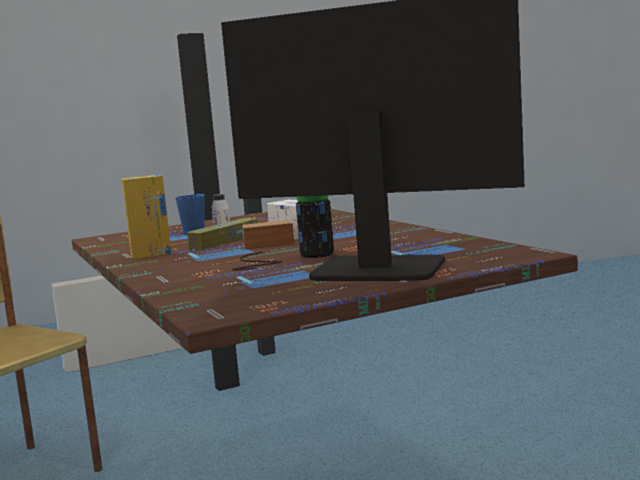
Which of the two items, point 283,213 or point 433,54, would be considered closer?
point 433,54

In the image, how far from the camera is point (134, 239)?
1.688 metres

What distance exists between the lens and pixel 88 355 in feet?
11.932

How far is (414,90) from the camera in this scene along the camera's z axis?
130.4 cm

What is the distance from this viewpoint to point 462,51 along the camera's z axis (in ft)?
4.156

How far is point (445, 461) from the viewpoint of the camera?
2.431 m

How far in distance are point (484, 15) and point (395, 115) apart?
0.216 m

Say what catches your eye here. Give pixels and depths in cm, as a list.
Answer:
- box (146,216): 169.0 cm
- bottle (220,209): 198.6 cm

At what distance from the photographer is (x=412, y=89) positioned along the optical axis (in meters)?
1.305

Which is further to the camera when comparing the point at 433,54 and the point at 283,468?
the point at 283,468

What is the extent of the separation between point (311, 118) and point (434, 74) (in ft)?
0.755

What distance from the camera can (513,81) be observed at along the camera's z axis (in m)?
1.250

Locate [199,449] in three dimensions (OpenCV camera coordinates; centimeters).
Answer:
(-41.6, 72.3, 266.5)

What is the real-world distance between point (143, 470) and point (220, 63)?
2.619 metres

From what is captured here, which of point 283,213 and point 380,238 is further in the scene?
point 283,213

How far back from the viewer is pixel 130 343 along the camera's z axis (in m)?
3.717

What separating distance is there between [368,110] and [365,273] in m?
0.282

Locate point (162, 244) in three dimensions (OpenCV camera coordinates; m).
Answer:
(-0.349, 0.010, 1.711)
